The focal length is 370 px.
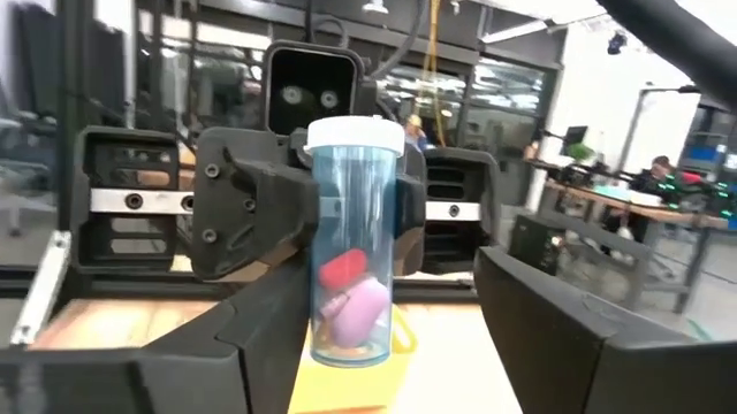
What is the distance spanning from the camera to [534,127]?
506.3cm

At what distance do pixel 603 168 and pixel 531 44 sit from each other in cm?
222.8

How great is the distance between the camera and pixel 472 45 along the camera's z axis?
4.829m

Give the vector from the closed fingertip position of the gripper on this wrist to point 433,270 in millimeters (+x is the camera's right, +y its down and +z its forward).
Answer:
(22, 14, 78)

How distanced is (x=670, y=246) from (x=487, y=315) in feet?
13.713

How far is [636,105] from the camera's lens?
12.688 feet

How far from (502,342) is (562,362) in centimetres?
2.3

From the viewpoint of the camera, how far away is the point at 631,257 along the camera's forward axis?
295.2 centimetres

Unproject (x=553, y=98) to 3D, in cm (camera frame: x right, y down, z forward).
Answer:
(249.3, -142.2, 501.2)

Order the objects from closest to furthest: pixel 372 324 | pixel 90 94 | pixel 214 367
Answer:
pixel 214 367 → pixel 372 324 → pixel 90 94

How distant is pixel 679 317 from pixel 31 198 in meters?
5.437

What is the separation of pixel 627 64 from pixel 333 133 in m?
5.173

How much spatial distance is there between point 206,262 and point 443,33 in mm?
5234

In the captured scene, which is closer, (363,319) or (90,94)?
(363,319)

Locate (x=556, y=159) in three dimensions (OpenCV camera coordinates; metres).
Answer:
(2.011, -0.479, 3.975)

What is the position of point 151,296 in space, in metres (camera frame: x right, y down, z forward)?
(-0.339, 0.144, 0.588)

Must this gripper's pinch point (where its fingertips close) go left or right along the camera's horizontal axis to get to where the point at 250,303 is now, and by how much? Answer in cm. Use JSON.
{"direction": "left", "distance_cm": 3.3}

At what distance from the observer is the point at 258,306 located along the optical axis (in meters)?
0.071

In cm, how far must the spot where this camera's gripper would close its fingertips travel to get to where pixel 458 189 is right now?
9.3

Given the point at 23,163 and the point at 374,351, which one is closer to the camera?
the point at 374,351

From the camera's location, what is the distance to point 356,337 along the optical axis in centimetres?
9.1

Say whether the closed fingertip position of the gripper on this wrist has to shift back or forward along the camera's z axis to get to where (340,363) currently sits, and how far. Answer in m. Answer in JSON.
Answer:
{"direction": "back", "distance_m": 0.017}

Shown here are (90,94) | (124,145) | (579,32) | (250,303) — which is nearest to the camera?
(250,303)

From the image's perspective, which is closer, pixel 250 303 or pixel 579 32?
pixel 250 303

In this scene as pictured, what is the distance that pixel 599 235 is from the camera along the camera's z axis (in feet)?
10.457

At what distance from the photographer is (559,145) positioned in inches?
162.99

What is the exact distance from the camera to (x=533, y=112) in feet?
16.528
